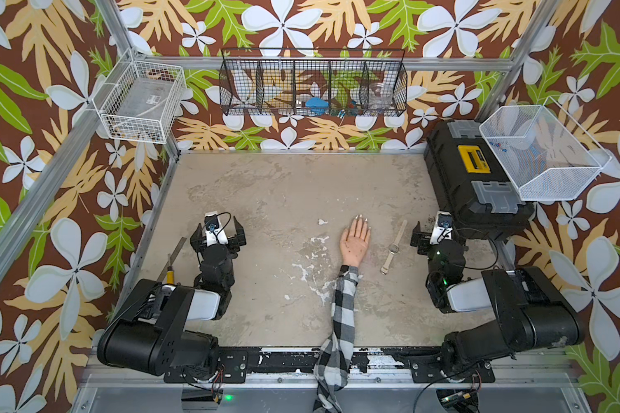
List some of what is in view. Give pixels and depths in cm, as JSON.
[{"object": "white mesh basket", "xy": [546, 155], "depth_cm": 83.5}, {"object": "black yellow tool case", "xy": [477, 198], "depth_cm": 86.9}, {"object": "black wire basket with compartments", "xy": [283, 82], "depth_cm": 100.1}, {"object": "aluminium frame rail back", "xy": [211, 58], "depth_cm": 94.9}, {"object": "white wire basket", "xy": [139, 102], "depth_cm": 86.6}]
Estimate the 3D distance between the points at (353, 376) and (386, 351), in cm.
10.9
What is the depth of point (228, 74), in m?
0.956
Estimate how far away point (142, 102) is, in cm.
87.5
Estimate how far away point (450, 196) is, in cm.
95.8
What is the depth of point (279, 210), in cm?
106.4
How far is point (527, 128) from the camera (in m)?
0.903
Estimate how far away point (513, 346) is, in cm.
46.6
